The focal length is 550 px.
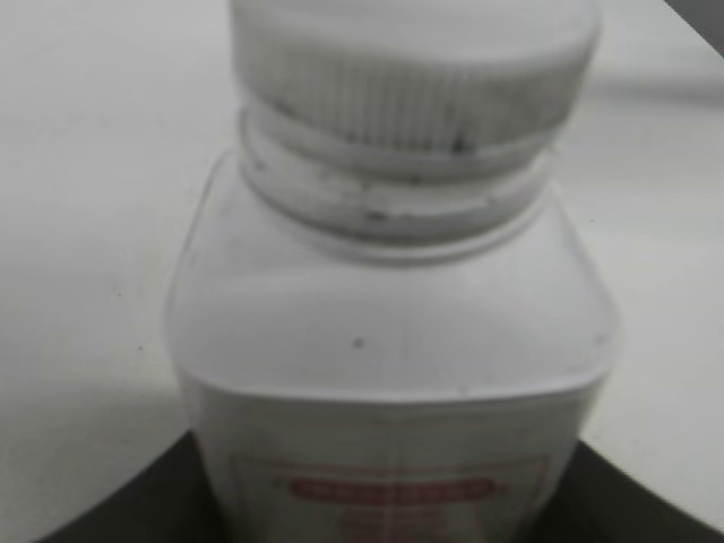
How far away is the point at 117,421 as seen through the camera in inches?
5.56

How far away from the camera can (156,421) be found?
0.468ft

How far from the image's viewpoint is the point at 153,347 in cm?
15.7

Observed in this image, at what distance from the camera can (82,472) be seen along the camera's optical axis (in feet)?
0.43

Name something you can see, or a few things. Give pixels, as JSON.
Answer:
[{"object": "bottle", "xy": [390, 352]}]

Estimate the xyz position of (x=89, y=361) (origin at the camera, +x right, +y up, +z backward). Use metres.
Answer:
(-0.074, -0.028, -0.151)

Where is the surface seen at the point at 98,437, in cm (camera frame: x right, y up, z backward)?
(-6.6, -4.5, -13.8)

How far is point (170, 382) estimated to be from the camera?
15.0 cm

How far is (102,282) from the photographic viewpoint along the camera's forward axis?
16.8 centimetres

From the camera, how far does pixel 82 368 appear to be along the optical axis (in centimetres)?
15.0

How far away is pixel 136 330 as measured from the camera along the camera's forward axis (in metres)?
0.16
